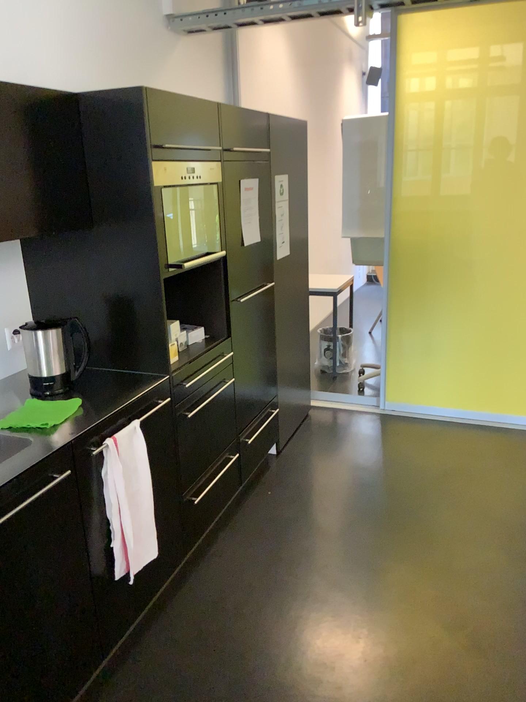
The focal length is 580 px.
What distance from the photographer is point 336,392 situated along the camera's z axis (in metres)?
4.32

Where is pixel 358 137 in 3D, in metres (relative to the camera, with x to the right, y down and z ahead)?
(0.67, -1.42, 4.00)

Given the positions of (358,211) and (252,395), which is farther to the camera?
(358,211)

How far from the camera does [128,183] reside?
1.99 meters

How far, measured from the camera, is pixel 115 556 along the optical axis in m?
1.89

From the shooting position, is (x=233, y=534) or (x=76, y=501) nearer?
(x=76, y=501)

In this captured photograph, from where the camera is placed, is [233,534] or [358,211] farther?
[358,211]

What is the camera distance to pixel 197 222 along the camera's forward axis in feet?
7.63

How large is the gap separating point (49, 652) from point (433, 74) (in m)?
3.36

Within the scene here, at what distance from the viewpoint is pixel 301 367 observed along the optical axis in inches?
149

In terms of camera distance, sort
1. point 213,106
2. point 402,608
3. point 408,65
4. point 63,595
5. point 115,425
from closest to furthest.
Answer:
point 63,595 → point 115,425 → point 402,608 → point 213,106 → point 408,65

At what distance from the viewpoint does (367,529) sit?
268cm

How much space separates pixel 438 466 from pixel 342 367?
1.40 metres

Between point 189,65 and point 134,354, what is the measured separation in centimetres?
197

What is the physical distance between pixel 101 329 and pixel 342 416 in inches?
83.8

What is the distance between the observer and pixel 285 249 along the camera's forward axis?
3.27m

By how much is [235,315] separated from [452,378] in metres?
1.78

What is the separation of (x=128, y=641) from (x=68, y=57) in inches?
89.3

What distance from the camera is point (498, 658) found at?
1963mm

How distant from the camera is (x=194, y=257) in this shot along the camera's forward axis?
2.36 m

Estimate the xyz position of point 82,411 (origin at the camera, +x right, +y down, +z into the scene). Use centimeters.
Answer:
(-58, 22, 188)

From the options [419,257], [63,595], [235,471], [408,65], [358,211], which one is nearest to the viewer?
[63,595]

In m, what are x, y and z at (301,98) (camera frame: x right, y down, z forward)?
(0.30, -1.85, 4.39)
